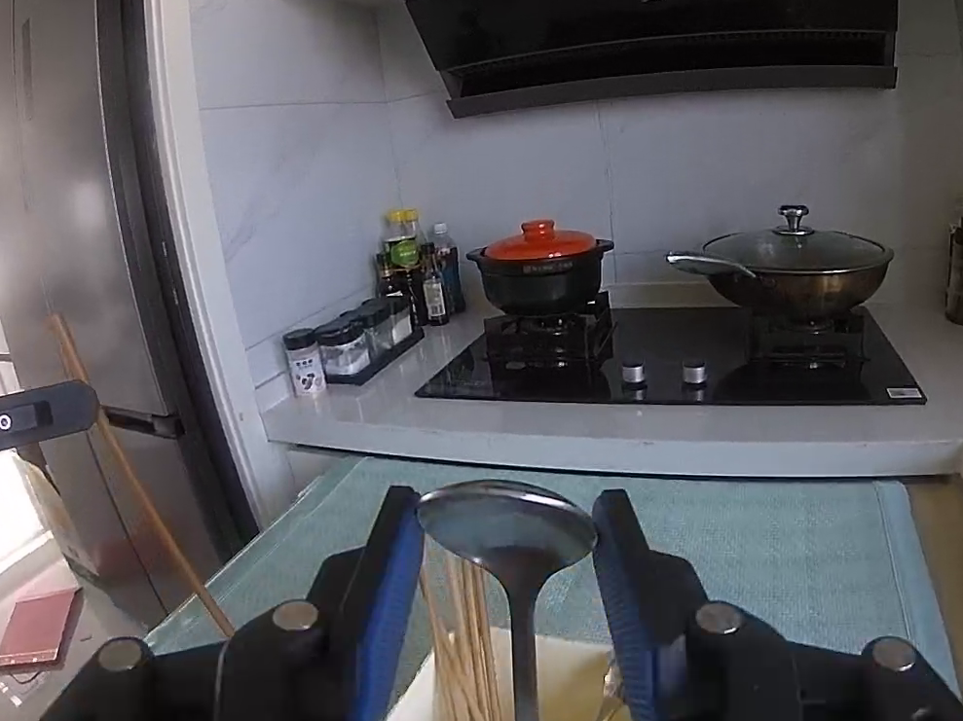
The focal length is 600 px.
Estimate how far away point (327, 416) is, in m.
0.900
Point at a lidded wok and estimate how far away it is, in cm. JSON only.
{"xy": [797, 265], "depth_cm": 75.3}
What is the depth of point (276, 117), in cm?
95.5
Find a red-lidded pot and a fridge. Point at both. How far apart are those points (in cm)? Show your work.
Red-lidded pot: at (541, 270), depth ≈ 94.4 cm
Fridge: at (57, 255), depth ≈ 97.0 cm
Offset in the image plane ≈ 97.9 cm
Depth offset = 97.0 - 94.4 = 2.6 cm
Total distance = √(offset in the image plane² + depth offset²) = √(97.9² + 2.6²) = 97.9 cm
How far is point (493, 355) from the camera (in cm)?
101.2
